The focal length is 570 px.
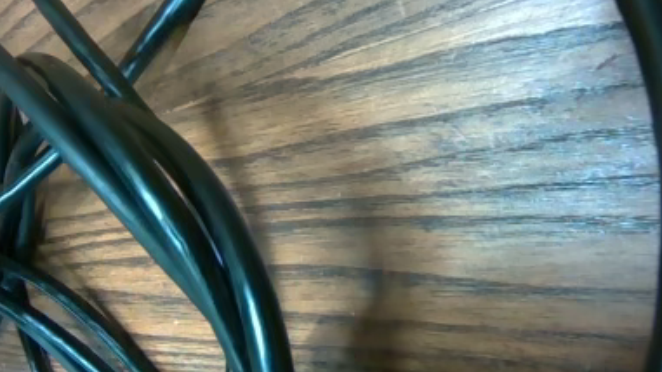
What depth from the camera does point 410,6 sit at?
0.089m

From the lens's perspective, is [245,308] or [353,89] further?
[353,89]

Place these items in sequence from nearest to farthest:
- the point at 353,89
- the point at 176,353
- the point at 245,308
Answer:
the point at 245,308
the point at 353,89
the point at 176,353

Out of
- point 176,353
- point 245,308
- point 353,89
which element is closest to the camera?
point 245,308

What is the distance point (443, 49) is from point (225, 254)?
0.149 ft

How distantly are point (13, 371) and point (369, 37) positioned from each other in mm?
167

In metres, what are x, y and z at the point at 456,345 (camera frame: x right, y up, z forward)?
(0.020, -0.026, 0.094)

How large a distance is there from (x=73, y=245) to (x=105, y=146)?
0.085 meters

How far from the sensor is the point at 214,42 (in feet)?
0.367

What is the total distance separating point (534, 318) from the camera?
86mm

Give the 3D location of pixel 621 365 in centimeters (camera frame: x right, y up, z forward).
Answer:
(4.1, -2.5, 8.1)

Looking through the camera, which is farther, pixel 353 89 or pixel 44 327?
pixel 44 327

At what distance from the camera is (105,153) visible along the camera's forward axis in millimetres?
77

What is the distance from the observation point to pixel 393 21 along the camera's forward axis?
0.299 ft

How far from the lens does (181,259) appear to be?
0.242 feet

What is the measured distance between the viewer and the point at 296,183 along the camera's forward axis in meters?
0.106

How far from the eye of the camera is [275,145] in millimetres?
108

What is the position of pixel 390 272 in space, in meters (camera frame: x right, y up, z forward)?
(0.010, -0.015, 0.098)

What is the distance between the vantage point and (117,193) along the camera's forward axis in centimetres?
7.6

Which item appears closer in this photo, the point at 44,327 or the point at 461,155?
the point at 461,155

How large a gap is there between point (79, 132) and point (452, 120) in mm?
56

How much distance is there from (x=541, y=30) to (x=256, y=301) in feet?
0.176

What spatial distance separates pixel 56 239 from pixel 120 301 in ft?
0.099
